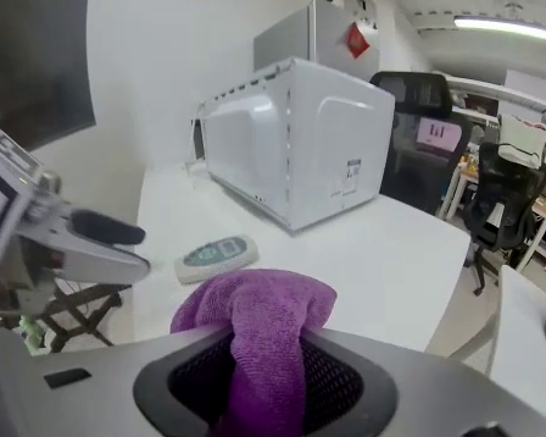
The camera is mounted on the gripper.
(1) I want to know how far the point at x=375, y=324 is from the camera. [centimeters] A rough figure will do. Answer in a sentence.
Solution: The point at x=375, y=324 sits about 17 centimetres away.
(2) Estimate depth: the point at x=361, y=311. [centimeters] A rough figure will do. Tell me briefly.
Solution: Depth: 18 centimetres.
(3) Does the point at x=155, y=151 lie beyond 120 centimetres of the camera? Write 1 for yes and 0 for no.
Solution: 0
(4) What's the z-distance of the point at x=315, y=227 from the camera in centimeters? A rough figure will do. Tell me briefly.
Solution: 34 centimetres or so.
(5) How far does the point at x=338, y=123 lie from the point of view of this shot in centimeters? A rough figure will do. Answer in a sentence.
Solution: It's 26 centimetres away.
(6) Is the point at x=226, y=103 further away from the camera than the point at x=305, y=335? Write 1 for yes and 0 for no.
Solution: 1
(7) Find the distance between the point at x=315, y=227 and the point at x=155, y=151. [centimeters] A rough figure will do. Tell me briefly.
Solution: Close to 99 centimetres.
